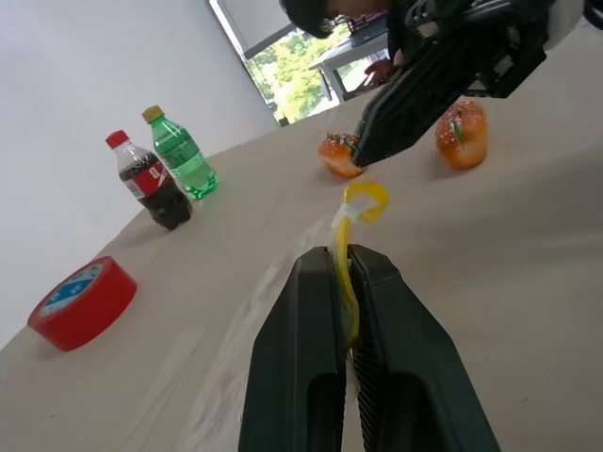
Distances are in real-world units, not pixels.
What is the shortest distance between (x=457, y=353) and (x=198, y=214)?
0.543 m

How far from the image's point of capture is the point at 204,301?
35.4 centimetres

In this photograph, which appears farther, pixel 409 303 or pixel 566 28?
pixel 566 28

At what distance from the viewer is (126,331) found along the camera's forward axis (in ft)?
1.279

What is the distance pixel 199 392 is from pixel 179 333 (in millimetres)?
85

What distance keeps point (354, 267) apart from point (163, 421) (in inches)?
9.32

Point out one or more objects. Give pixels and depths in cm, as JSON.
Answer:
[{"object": "orange snacks", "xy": [462, 131], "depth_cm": 29.4}]

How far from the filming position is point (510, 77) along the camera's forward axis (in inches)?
6.60

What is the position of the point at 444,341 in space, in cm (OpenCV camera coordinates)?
(2.5, 2.0, 6.4)

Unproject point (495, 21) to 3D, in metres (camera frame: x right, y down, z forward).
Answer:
(0.080, -0.086, 0.152)

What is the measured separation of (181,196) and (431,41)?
479mm

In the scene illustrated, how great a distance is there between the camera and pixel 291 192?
1.493 feet

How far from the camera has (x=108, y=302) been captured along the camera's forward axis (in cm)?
43.4

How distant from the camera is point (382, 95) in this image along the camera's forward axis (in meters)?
0.167

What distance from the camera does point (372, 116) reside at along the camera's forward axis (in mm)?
166

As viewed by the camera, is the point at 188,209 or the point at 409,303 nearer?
the point at 409,303

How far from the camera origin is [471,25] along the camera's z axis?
0.502ft

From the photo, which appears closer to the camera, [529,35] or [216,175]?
[529,35]
